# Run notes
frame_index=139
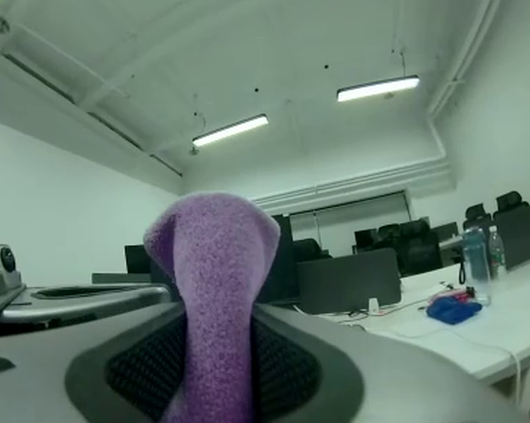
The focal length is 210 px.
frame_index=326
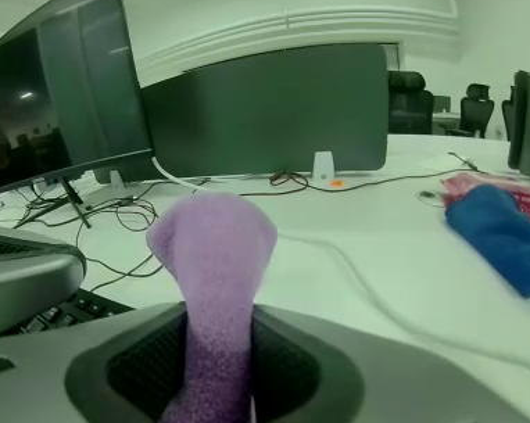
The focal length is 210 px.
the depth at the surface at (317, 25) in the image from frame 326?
Depth: 2.25 m.
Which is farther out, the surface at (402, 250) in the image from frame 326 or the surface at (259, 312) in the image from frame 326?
The surface at (402, 250) in the image from frame 326 is further.
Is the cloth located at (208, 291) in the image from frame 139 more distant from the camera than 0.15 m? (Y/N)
N.
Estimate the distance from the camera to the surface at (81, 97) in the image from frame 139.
That's 2.07 m.
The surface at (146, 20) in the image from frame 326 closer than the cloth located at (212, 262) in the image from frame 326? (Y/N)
N.
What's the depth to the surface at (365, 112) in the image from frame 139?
3.56 m or so.
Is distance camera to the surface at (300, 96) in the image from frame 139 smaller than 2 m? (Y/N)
N.
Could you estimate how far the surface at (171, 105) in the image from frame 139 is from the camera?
The camera is 2.87 m from the surface at (171, 105) in the image from frame 139.
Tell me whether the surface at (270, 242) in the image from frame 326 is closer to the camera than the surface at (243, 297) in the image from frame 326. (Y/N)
N.
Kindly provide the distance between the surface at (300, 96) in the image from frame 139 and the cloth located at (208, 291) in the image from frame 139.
roughly 3.58 m
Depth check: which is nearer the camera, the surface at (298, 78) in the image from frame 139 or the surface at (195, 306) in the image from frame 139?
The surface at (195, 306) in the image from frame 139 is nearer the lens.
